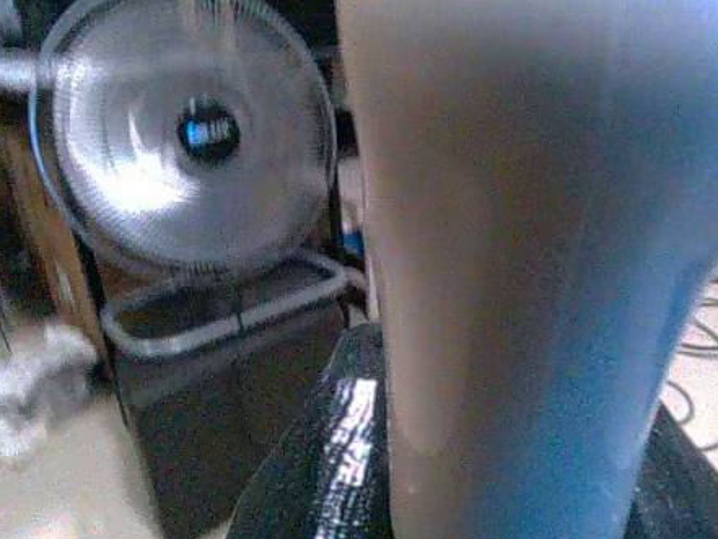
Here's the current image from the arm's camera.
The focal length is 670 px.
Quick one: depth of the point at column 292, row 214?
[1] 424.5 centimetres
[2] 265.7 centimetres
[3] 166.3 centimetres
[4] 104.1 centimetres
4
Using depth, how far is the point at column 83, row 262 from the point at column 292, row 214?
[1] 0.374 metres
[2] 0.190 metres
1
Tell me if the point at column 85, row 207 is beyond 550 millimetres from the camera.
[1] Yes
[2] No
1
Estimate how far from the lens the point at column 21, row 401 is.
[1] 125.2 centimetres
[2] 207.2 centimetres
1
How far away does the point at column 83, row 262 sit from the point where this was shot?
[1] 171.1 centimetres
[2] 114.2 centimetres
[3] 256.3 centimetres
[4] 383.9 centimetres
2
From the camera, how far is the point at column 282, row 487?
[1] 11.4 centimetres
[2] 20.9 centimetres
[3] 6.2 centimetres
3
